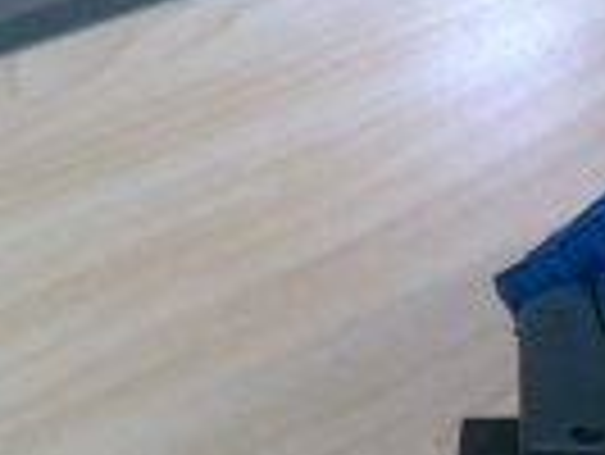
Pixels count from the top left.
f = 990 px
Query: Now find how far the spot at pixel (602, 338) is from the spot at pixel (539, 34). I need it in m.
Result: around 0.237 m
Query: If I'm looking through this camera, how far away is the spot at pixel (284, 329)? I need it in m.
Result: around 0.247 m
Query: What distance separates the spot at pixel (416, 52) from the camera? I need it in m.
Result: around 0.314 m
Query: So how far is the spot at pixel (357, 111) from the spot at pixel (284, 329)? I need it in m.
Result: around 0.081 m
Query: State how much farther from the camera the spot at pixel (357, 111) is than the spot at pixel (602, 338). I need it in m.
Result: around 0.206 m
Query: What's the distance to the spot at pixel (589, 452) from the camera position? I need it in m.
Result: around 0.074 m
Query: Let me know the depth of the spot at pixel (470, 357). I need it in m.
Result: around 0.233 m
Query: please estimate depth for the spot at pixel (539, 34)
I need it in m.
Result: around 0.313 m
